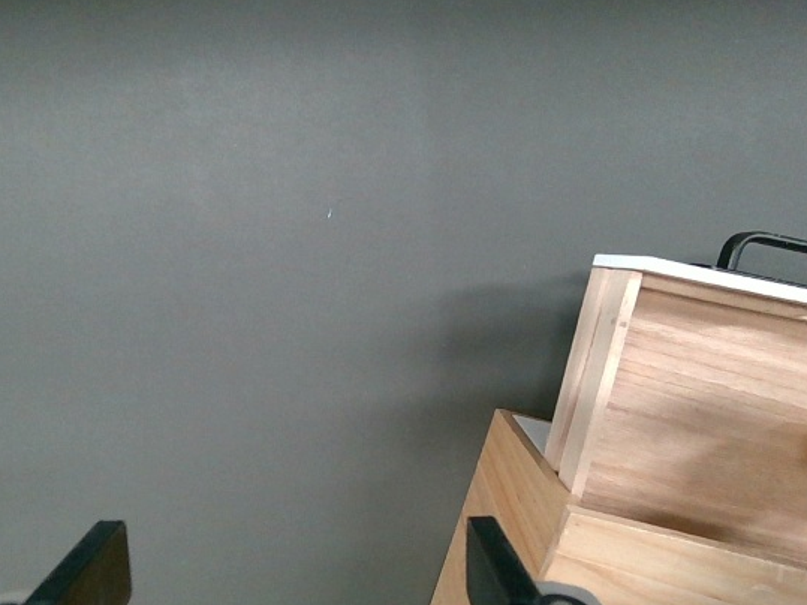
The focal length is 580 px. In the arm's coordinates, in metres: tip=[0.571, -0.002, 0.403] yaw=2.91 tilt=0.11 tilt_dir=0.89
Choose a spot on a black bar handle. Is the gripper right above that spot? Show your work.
Black bar handle: at (737, 241)
Going straight down, the gripper lands at: (346, 322)
Offset right in the picture ~ 0.278 m
Offset up in the picture ~ 0.077 m
Picture right, in the arm's axes = (cos(yaw), sin(yaw)) = (cos(2.91), sin(2.91)) = (-0.973, 0.230)
Picture up, in the arm's axes = (-sin(yaw), cos(yaw)) = (-0.230, -0.973)
Move = offset right * picture right + offset up * picture up = 0.278 * (-0.973, 0.230) + 0.077 * (-0.230, -0.973) = (-0.288, -0.011) m
Goal = tip + move = (0.571, -0.002) + (-0.288, -0.011) = (0.283, -0.013) m
Distance to move = sqrt((-0.288)**2 + (-0.011)**2) = 0.288 m
Lined up (within 0.02 m)? 0.288 >= 0.02, so no
